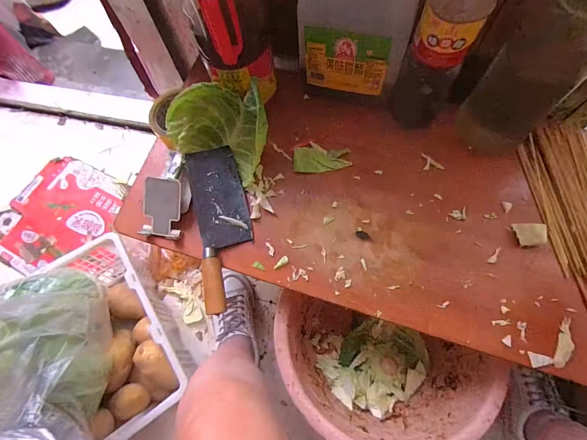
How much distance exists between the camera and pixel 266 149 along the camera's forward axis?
54.6cm

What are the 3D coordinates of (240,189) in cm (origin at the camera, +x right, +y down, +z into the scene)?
(-8.9, -5.1, 53.0)

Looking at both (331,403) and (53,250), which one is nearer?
(331,403)

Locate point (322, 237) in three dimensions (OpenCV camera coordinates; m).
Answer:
(0.047, 0.028, 0.499)

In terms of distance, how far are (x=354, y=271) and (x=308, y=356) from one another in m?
0.28

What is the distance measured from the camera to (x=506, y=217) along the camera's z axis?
47.9cm

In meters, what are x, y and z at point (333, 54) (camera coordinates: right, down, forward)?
(0.060, -0.249, 0.477)

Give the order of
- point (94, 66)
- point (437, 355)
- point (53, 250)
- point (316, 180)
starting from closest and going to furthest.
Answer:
point (316, 180), point (437, 355), point (53, 250), point (94, 66)

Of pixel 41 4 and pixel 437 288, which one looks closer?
pixel 437 288

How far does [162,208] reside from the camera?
19.86 inches

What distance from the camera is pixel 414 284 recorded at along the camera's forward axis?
1.525 ft

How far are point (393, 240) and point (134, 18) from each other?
0.60 metres

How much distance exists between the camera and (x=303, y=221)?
1.671 ft

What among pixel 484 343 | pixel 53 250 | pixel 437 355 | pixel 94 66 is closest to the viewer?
pixel 484 343

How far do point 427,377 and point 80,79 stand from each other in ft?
4.90

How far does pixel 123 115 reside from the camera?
3.374ft

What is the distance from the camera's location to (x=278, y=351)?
544mm

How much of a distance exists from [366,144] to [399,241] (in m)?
0.17

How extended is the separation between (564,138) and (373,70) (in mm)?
316

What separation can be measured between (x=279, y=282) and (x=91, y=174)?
699 millimetres

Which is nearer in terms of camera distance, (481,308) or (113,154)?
(481,308)

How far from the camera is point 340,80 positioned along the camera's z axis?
516 millimetres

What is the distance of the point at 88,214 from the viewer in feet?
2.72
